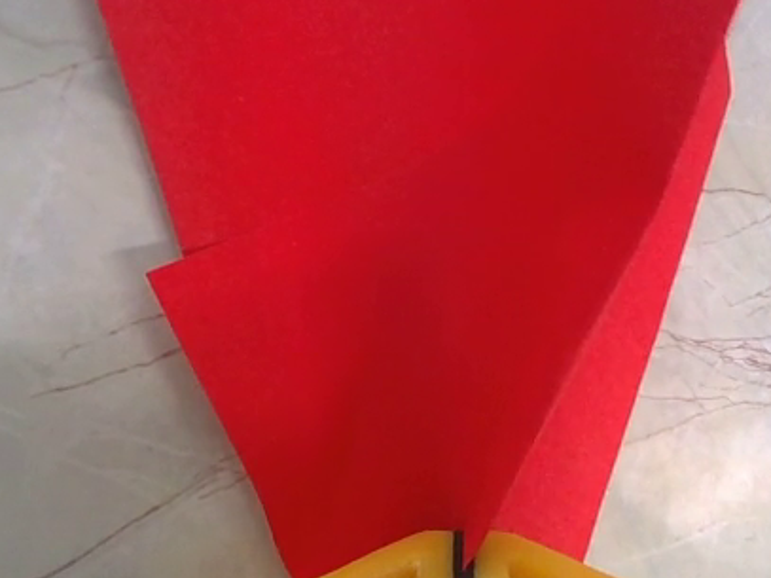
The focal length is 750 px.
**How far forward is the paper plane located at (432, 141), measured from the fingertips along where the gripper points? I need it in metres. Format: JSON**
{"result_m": 0.033}

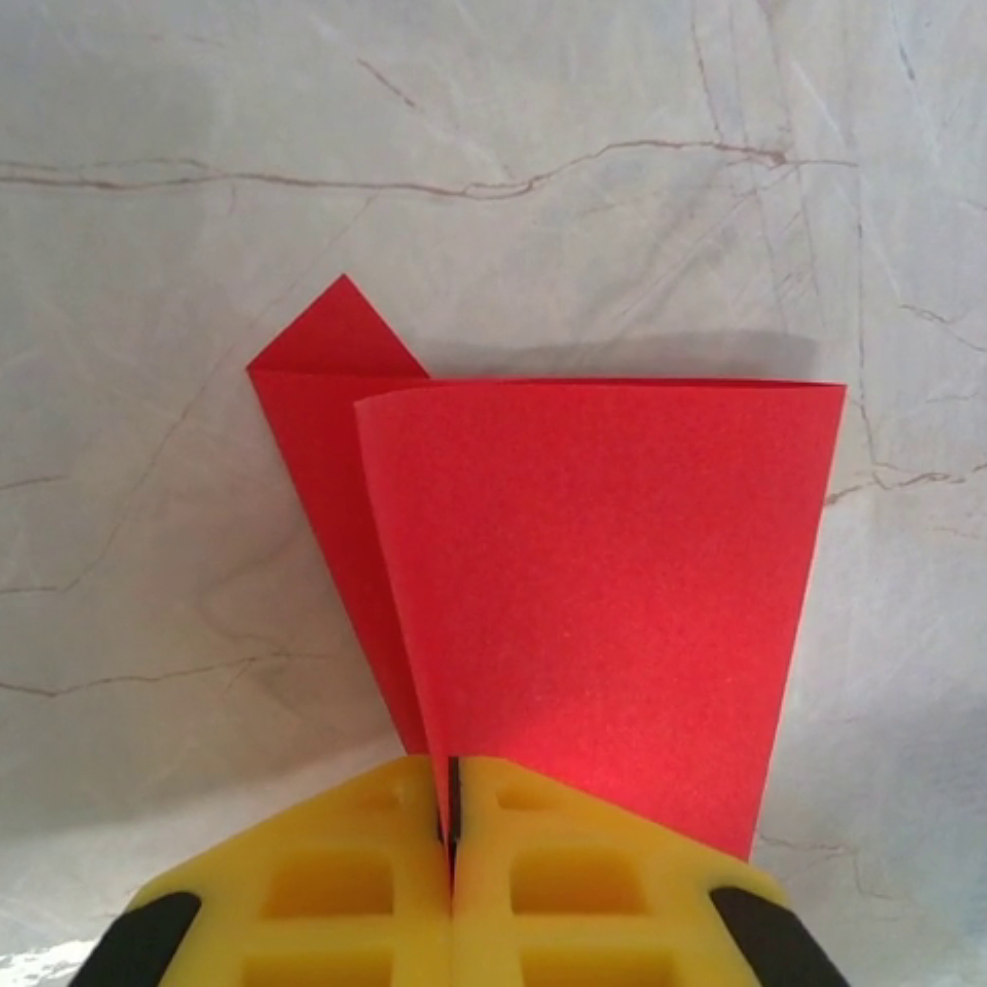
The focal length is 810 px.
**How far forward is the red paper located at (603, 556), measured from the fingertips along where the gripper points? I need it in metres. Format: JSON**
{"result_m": 0.025}

